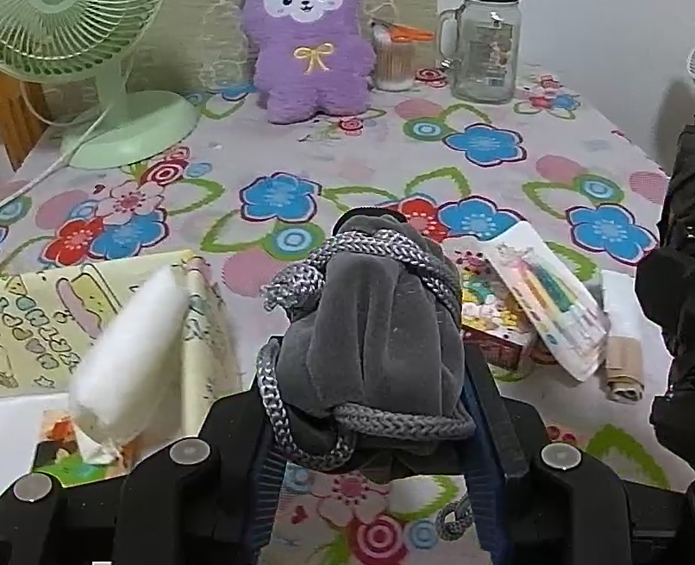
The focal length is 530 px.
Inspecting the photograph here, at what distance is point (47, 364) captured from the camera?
0.272 meters

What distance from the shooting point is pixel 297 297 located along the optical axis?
10.7 centimetres

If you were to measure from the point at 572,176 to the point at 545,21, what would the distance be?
1.163ft

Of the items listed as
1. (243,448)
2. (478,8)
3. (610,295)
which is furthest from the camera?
(478,8)

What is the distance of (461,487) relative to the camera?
0.848 feet

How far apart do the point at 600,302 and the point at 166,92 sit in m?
0.551

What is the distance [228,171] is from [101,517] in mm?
460

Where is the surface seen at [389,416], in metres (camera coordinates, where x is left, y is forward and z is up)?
(-0.007, 0.089, -0.023)

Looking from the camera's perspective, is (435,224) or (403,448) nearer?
(403,448)

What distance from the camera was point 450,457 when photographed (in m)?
0.099

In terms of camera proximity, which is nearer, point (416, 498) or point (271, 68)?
point (416, 498)

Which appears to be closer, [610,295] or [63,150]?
[610,295]

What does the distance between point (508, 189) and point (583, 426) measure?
0.809 ft

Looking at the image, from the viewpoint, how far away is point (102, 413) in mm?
179

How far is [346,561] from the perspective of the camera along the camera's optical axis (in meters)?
0.232

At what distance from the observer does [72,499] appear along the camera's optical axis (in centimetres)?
7.6

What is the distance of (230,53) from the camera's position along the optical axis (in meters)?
0.645

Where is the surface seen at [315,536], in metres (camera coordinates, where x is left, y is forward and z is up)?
(0.017, 0.243, -0.127)

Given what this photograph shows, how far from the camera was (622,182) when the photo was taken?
1.504 ft

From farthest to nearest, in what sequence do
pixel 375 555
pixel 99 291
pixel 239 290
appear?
pixel 239 290 → pixel 99 291 → pixel 375 555

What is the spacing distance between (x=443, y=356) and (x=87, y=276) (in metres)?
0.210

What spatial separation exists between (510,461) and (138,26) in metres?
0.496

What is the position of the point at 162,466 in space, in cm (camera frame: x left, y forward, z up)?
(3.0, 7.9, -3.0)
